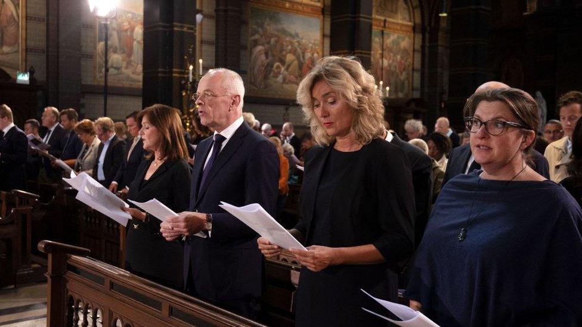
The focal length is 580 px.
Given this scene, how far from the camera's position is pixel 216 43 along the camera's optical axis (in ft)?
55.2

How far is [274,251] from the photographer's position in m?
2.17

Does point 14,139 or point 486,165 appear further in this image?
point 14,139

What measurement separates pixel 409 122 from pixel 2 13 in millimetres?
9537

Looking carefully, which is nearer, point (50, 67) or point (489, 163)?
point (489, 163)

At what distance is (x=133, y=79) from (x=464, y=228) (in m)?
14.3

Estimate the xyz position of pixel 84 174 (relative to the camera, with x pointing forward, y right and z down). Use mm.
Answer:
(3207, -1139, 59)

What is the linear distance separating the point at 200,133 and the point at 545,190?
20.9 ft

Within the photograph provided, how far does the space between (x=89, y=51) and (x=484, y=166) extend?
13.9 m

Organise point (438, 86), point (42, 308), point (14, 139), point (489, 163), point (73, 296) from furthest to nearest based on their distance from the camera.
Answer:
1. point (438, 86)
2. point (14, 139)
3. point (42, 308)
4. point (73, 296)
5. point (489, 163)

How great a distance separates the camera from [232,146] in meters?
2.96

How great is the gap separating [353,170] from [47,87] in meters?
13.1

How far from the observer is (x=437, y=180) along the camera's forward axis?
5.05 metres

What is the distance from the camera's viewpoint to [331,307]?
83.0 inches

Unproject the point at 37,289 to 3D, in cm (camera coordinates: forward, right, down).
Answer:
(623, -273, 135)

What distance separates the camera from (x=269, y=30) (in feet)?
58.1

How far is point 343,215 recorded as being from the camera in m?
2.12

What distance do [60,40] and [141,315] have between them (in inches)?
495

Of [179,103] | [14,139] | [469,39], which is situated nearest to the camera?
[14,139]

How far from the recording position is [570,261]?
5.56ft

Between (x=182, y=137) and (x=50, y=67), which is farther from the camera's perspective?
(x=50, y=67)

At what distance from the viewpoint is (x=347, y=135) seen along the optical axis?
2197 millimetres

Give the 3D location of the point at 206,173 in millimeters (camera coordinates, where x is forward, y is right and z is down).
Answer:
(2998, -436, 49)
